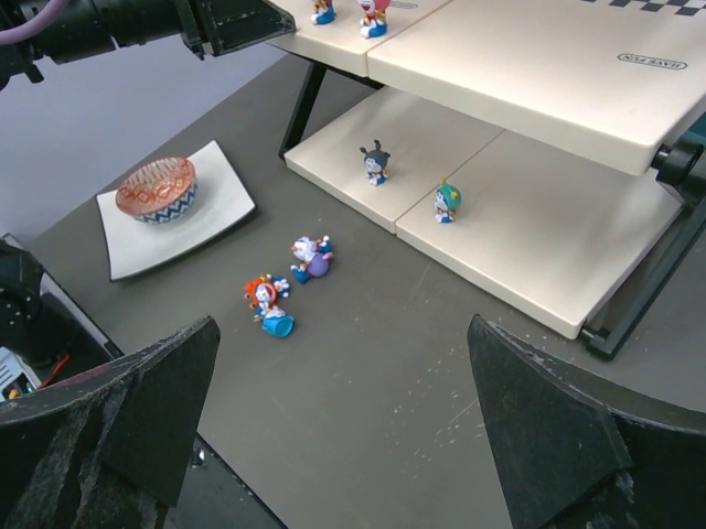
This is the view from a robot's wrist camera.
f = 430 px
[request] Who's farther from the camera here, the spot at pixel (680, 410) or the spot at pixel (630, 164)?
[reply] I think the spot at pixel (630, 164).
[request] Quick one: the spot at pixel (495, 74) nearer the lens than the spot at pixel (590, 219)?
[reply] Yes
[request] Distance of the spot at pixel (382, 207) from the lens in cm?
[reply] It's roughly 53.7 centimetres from the lens.
[request] Camera-to-spot at pixel (621, 202) range in cm?
[reply] Close to 46.7 centimetres.
